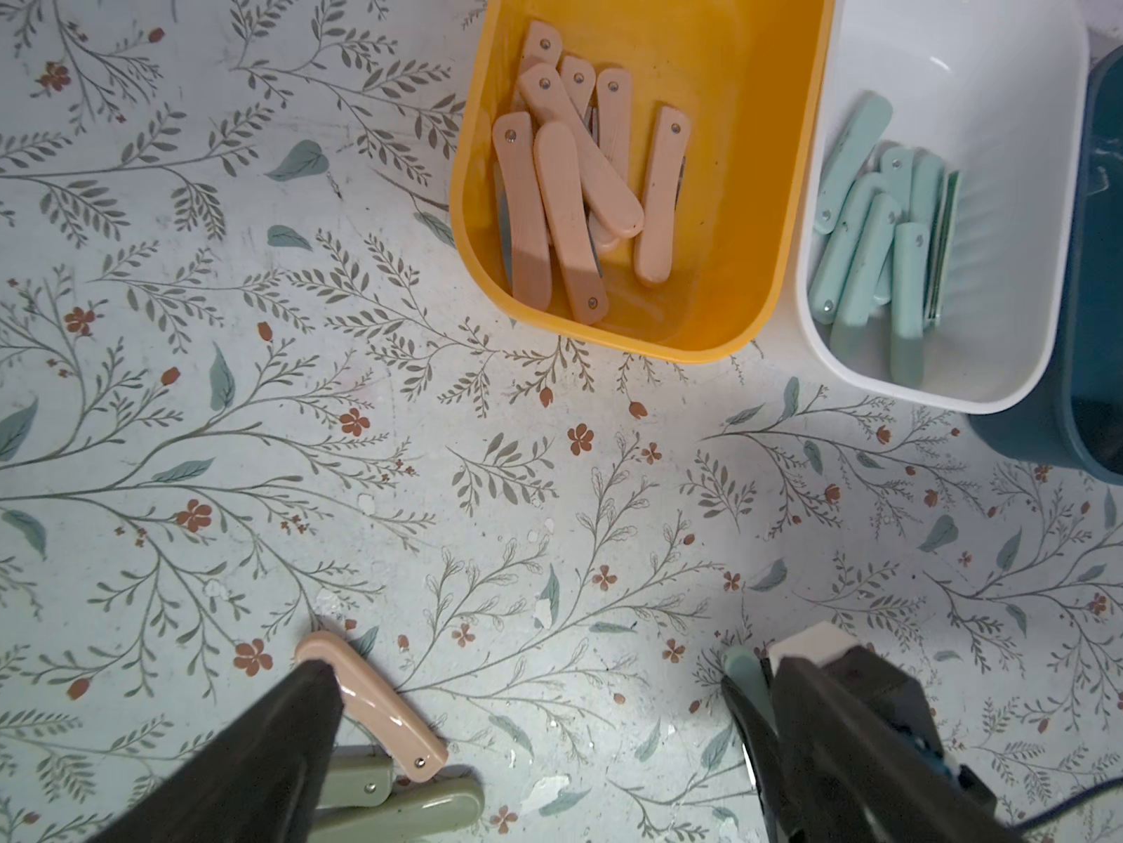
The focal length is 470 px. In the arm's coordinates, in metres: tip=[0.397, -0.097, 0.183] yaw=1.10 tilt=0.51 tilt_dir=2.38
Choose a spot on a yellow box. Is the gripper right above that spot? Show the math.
Yellow box: pixel (728, 60)
Where the gripper would land: (518, 519)
Offset right in the image ≈ 0.131 m
Offset up in the image ≈ 0.263 m
Image right, in the arm's axes = (cos(yaw), sin(yaw)) = (cos(1.10), sin(1.10)) = (0.454, 0.891)
Image up, in the arm's axes = (-sin(yaw), cos(yaw)) = (-0.891, 0.454)
Move = offset right · image right + offset up · image up = 0.131 · (0.454, 0.891) + 0.263 · (-0.891, 0.454) = (-0.175, 0.236) m
Goal = tip + move = (0.397, -0.097) + (-0.175, 0.236) = (0.222, 0.139) m
Length of the move = √((-0.175)² + 0.236²) = 0.294 m
Lined up (within 0.02 m)? 0.294 ≥ 0.02, so no
